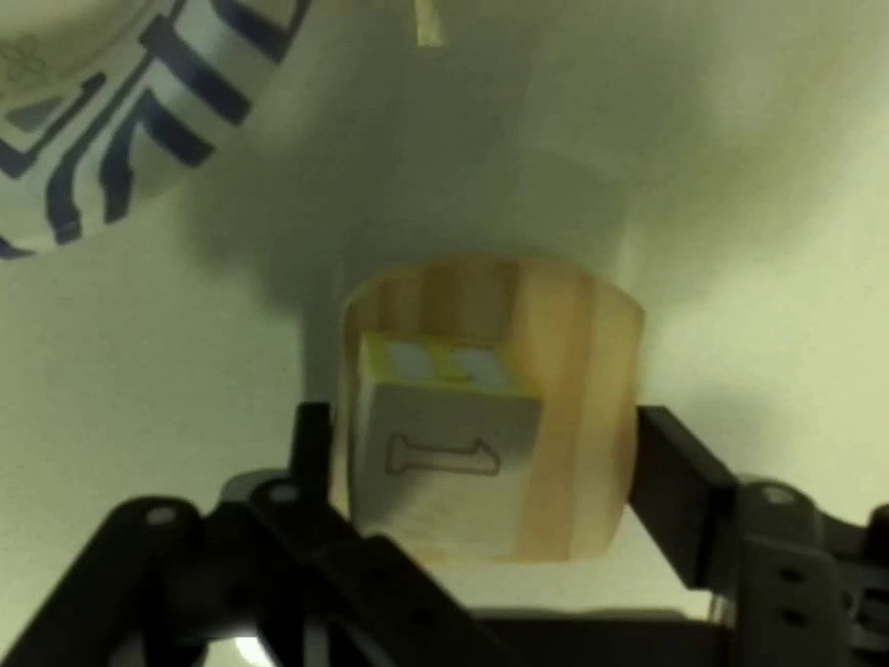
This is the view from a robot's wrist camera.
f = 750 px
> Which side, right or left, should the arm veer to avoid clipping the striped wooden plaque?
left
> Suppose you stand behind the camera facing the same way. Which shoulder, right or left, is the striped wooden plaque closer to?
right
